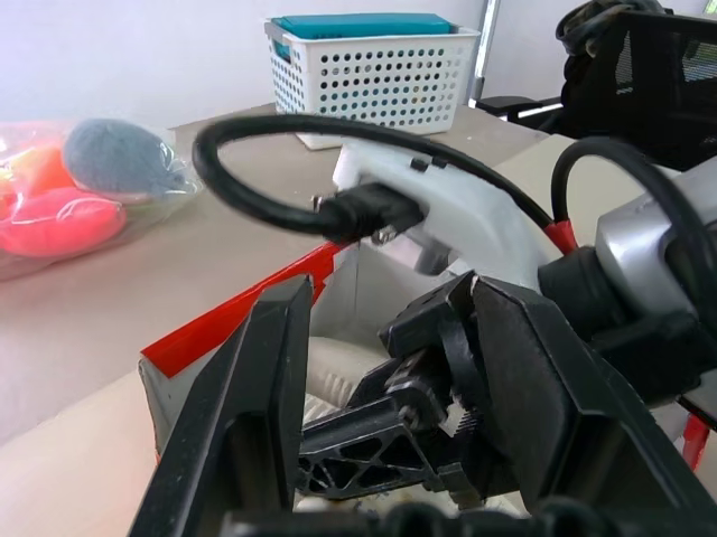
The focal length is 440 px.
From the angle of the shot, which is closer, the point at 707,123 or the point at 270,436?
the point at 270,436

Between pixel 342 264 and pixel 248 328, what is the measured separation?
0.19m

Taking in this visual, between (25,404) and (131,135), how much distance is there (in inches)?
8.79

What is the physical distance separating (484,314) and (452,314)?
2.0 centimetres

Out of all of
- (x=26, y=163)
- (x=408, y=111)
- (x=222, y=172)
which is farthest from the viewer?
(x=408, y=111)

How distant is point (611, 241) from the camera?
0.14 meters

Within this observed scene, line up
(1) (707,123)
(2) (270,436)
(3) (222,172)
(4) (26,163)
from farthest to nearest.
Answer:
(1) (707,123), (4) (26,163), (3) (222,172), (2) (270,436)

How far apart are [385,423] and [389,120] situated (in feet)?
1.56

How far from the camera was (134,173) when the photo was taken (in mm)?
360

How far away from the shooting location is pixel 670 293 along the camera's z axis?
5.06 inches

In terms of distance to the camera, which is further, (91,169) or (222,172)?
(91,169)

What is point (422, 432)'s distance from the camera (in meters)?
0.11

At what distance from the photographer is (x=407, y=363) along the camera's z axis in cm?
11.8

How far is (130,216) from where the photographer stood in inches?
14.20

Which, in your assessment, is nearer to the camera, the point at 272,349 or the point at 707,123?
the point at 272,349

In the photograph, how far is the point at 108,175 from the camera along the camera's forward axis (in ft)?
1.15

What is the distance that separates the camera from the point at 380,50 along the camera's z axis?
0.48m

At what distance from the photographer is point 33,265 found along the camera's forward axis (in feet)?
1.12

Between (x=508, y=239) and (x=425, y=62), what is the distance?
1.418 feet

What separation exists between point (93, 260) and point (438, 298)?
340 millimetres

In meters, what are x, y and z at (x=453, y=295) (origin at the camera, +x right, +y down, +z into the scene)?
(0.026, 0.007, 0.122)

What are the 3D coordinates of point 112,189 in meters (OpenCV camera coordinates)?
(-0.197, -0.066, 0.352)

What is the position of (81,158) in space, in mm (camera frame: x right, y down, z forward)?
(-220, -90, 347)
